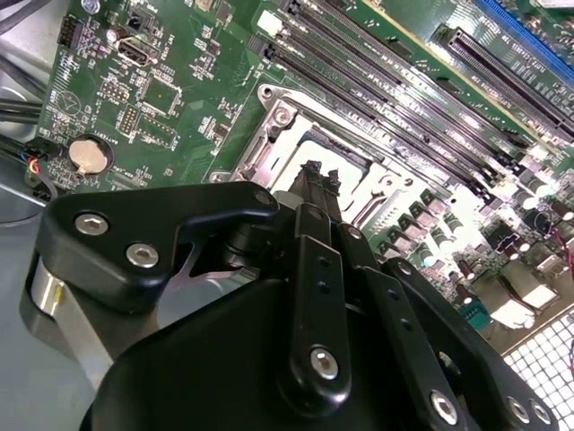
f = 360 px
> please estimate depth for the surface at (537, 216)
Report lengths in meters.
0.206 meters
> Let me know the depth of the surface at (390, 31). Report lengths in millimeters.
144 millimeters
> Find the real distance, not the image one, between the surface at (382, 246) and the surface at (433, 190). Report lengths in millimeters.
46 millimeters
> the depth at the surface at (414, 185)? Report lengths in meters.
0.204 meters
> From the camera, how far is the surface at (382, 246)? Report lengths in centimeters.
22.5 centimeters
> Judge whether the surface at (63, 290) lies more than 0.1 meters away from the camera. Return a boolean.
false
